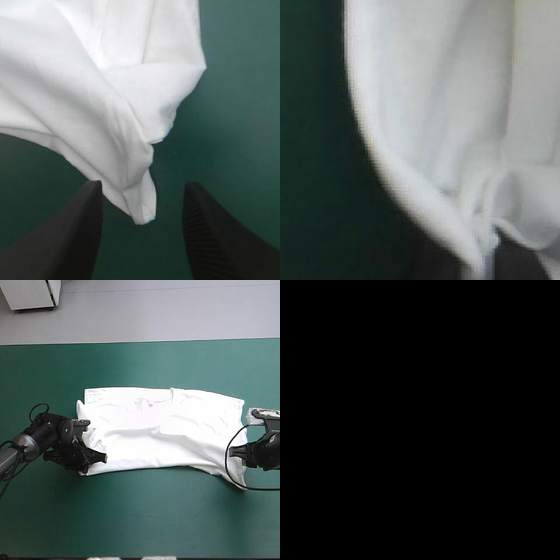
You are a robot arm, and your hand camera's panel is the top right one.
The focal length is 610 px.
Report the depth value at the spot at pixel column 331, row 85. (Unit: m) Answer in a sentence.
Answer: The camera is separated from the spot at pixel column 331, row 85 by 0.102m.
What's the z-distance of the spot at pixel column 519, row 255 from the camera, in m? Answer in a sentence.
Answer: The distance from the camera to the spot at pixel column 519, row 255 comes out to 0.103m.
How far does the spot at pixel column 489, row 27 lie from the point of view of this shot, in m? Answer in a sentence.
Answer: In this image, the depth of the spot at pixel column 489, row 27 is roughly 0.098m.
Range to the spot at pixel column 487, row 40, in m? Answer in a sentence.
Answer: Measured from the camera, the spot at pixel column 487, row 40 is 0.098m away.
